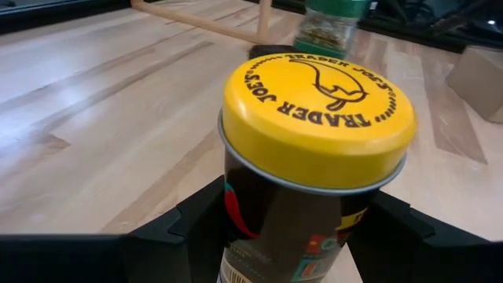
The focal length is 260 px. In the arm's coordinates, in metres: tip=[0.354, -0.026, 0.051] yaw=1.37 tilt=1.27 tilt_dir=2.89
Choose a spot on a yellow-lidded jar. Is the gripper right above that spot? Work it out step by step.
Yellow-lidded jar: pixel (315, 118)
Spot straight below the gripper: (277, 189)
Error right in the picture ~ -0.004 m
Error up in the picture ~ -0.028 m (measured parallel to the ground, though from here the point appears above the landing spot)
Picture right, in the arm's axes = (cos(yaw), sin(yaw)) = (cos(1.37), sin(1.37)) = (0.199, 0.980)
Picture up, in the arm's axes = (-sin(yaw), cos(yaw)) = (-0.980, 0.199)
Move = error right * picture right + error up * picture up = -0.004 * (0.199, 0.980) + (-0.028) * (-0.980, 0.199) = (0.027, -0.009) m
Target = tip + move = (0.354, -0.026) + (0.027, -0.009) = (0.381, -0.035) m
Distance to move = sqrt(0.027**2 + (-0.009)**2) = 0.028 m
Lined up (within 0.02 m)? 0.028 >= 0.02, so no
